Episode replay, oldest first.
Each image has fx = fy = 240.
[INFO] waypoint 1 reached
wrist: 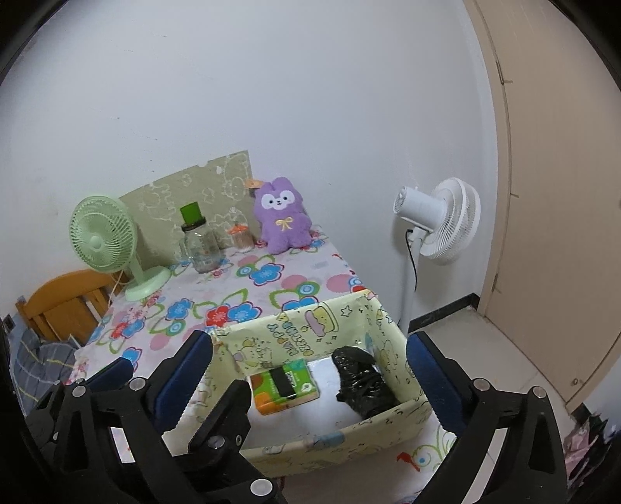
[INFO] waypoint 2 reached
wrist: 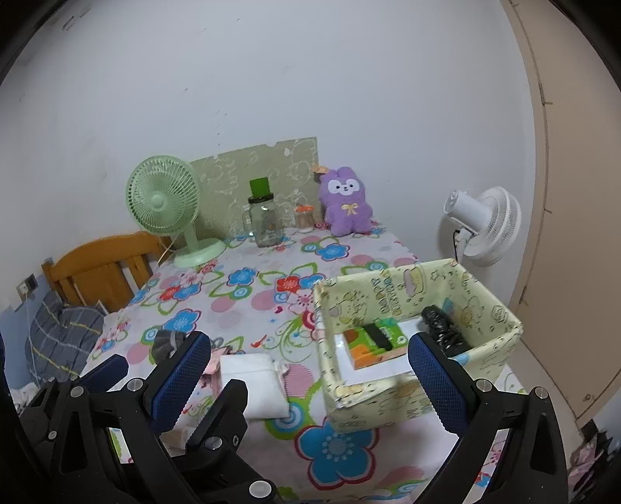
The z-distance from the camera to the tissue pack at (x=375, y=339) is 0.269 m.
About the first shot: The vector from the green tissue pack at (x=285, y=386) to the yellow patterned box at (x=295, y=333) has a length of 0.063 m.
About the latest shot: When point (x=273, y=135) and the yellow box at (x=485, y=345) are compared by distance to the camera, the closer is the yellow box at (x=485, y=345).
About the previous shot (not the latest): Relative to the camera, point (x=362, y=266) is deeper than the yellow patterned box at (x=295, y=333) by 0.616 m.
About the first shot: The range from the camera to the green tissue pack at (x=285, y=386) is 0.245 m.
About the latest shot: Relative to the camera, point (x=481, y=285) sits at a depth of 0.222 m.
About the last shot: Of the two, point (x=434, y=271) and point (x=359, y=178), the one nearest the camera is point (x=434, y=271).
